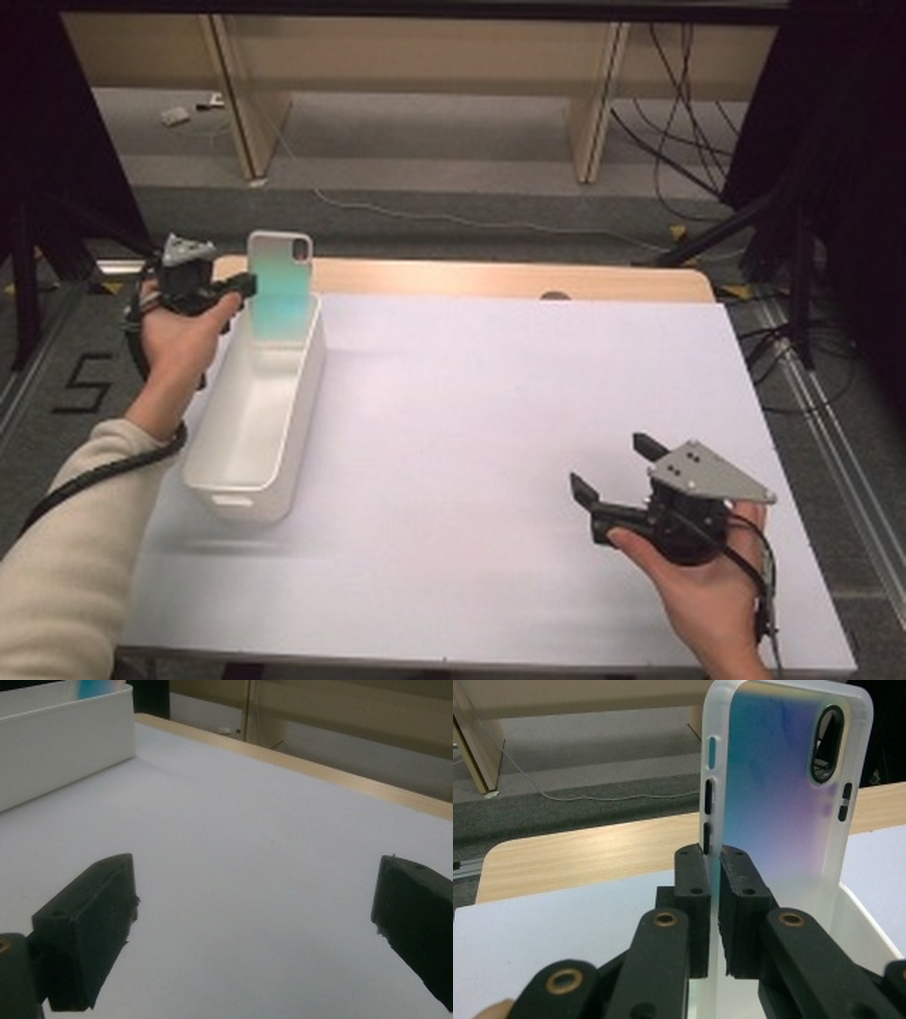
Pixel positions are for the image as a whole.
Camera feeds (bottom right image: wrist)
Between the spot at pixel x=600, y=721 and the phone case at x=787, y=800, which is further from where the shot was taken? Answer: The spot at pixel x=600, y=721.
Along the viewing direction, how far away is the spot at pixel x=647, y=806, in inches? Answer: ~57.0 in.
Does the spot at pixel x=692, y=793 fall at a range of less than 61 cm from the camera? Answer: Nope.
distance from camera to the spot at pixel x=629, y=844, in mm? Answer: ~338 mm.
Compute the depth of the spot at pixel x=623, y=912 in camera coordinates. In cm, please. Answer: ~25.2 cm.
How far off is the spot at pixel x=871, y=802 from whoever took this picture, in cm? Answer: ~41.2 cm.
